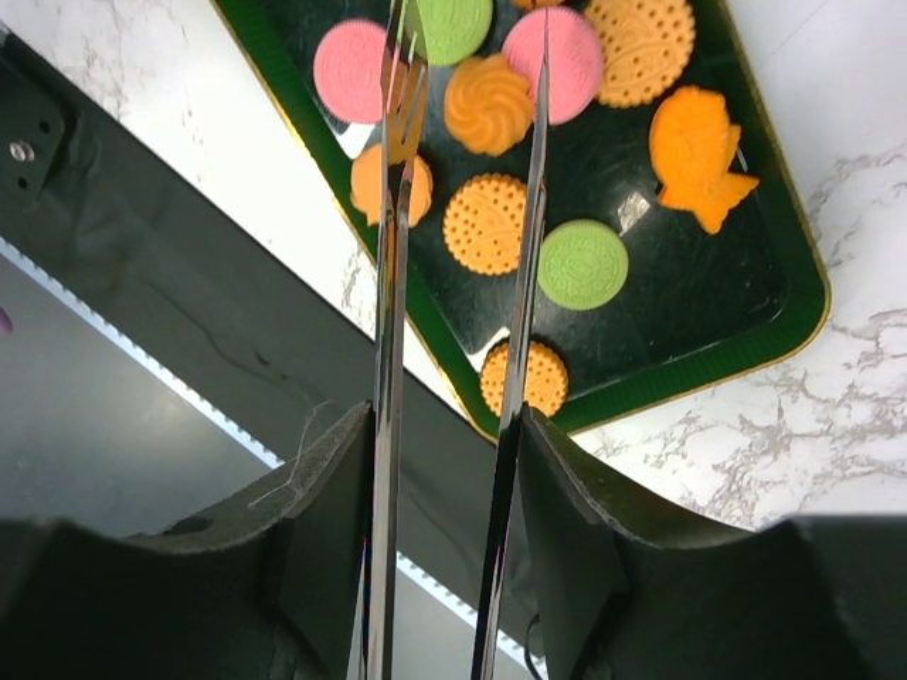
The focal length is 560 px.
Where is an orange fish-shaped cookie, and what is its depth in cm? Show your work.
Location: (695, 140)
Edges: (675, 93), (721, 227)
Span in pixels = sqrt((721 - 675)^2 + (227 - 93)^2) = 142 px
Physical span: about 6.2 cm
Distance = focal length * physical span / span in pixels = 560 * 6.2 / 142 = 24.5 cm
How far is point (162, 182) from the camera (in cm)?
30.9
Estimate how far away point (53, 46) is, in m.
0.291
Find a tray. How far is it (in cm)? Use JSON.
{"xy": [710, 308], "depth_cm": 27.3}
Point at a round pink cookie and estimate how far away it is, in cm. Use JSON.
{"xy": [574, 48], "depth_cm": 22.2}
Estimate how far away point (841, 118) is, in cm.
23.2
